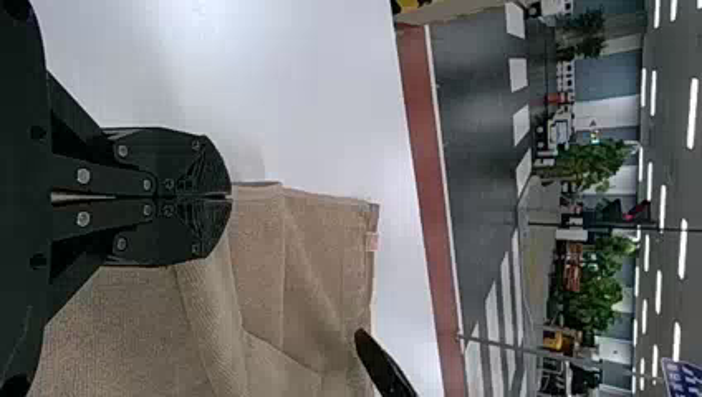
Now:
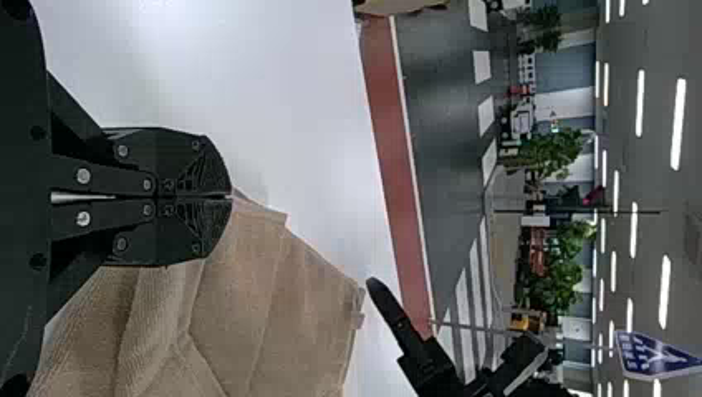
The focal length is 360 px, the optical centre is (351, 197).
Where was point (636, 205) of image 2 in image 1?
[686, 223]
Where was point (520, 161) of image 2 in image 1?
[557, 172]
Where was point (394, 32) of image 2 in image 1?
[429, 40]
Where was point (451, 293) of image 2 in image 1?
[480, 307]
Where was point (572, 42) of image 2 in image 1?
[615, 48]
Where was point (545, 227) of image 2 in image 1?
[582, 241]
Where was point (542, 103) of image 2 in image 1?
[581, 112]
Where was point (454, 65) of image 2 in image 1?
[489, 73]
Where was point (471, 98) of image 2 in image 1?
[505, 106]
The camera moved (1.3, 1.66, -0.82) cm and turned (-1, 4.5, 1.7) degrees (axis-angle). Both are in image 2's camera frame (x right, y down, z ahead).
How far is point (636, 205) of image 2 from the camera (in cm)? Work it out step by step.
Same point in image 1: (686, 223)
Lens distortion: small
Without the rotation = (686, 223) rotated by (1, -4.5, -1.7) degrees = (637, 206)
Parallax in x = 637 - 636 = 1 px, too small to triangulate
Depth ≈ 716.7 cm
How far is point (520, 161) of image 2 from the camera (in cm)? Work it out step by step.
Same point in image 1: (557, 172)
Lens distortion: small
Without the rotation = (557, 172) rotated by (1, -4.5, -1.7) degrees = (520, 161)
Parallax in x = 520 - 520 = 0 px, too small to triangulate
Depth ≈ 804.4 cm
